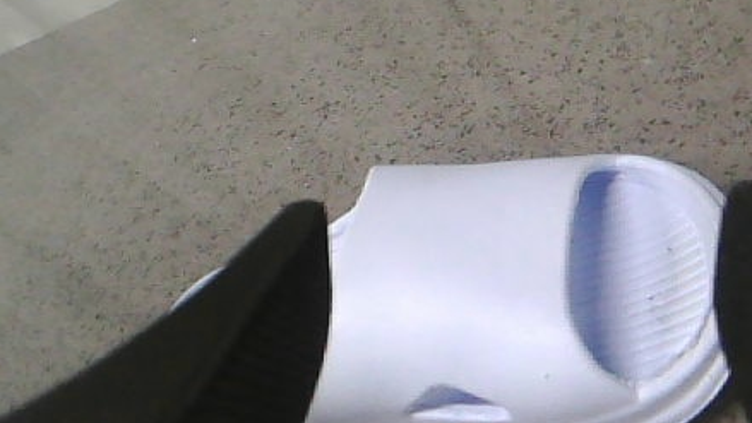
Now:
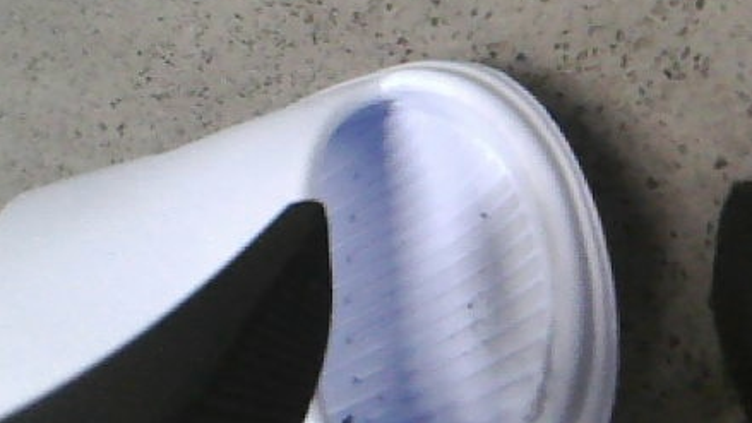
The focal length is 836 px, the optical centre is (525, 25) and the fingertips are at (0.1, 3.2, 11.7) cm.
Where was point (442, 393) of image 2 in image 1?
[627, 340]
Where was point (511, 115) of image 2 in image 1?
[703, 192]
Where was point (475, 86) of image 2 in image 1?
[681, 173]
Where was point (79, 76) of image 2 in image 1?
[363, 122]
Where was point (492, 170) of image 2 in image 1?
[680, 223]
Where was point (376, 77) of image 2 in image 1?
[611, 156]
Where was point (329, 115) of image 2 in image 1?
[583, 168]
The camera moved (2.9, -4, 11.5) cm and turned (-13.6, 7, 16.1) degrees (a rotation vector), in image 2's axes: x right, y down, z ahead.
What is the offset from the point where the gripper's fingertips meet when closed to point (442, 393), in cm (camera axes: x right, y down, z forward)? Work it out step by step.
In image 1: (627, 340)
Lens distortion: small
Corrected for the turn = (627, 340) rotated by (13.6, -7, -16.1) degrees = (574, 105)
Shift in y = 105 - 393 = -288 px
Pixels from centre = 105 - 25 = 80 px
Depth = (focal length * move down - pixels from centre * move ahead) / shift = (836 * (-4) - 80 * 11.5) / (-288) = (-3344 - 920) / (-288) = -4264 / (-288) = 14.8 cm
Right of the camera = (x - centre x) * depth / focal length = (442 - 525) * 14.8 / 836 = -1.5 cm
Down from the camera = (y - centre y) * depth / focal length = (393 - 25) * 14.8 / 836 = 6.5 cm
From the fingertips = (right, down, depth) - fingertips = (-1.5, 6.5, 14.8) - (0.1, 3.2, 11.7) = (-1.6, 3.3, 3.1) cm
Between the fingers? no
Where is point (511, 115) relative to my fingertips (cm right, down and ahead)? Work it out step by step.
In image 1: (703, 192)
Lens distortion: small
Corrected for the turn = (703, 192) rotated by (13.6, -7, -16.1) degrees = (608, -47)
Shift in y = -47 - 115 = -162 px
Pixels from centre = -47 - 25 = -72 px
Depth = (focal length * move down - pixels from centre * move ahead) / shift = (836 * (-4) - (-72) * 11.5) / (-162) = (-3344 - (-828)) / (-162) = -2516 / (-162) = 15.5 cm
Right of the camera = (x - centre x) * depth / focal length = (511 - 525) * 15.5 / 836 = -0.3 cm
Down from the camera = (y - centre y) * depth / focal length = (115 - 25) * 15.5 / 836 = 1.7 cm
From the fingertips = (right, down, depth) - fingertips = (-0.3, 1.7, 15.5) - (0.1, 3.2, 11.7) = (-0.4, -1.5, 3.8) cm
Between the fingers? no
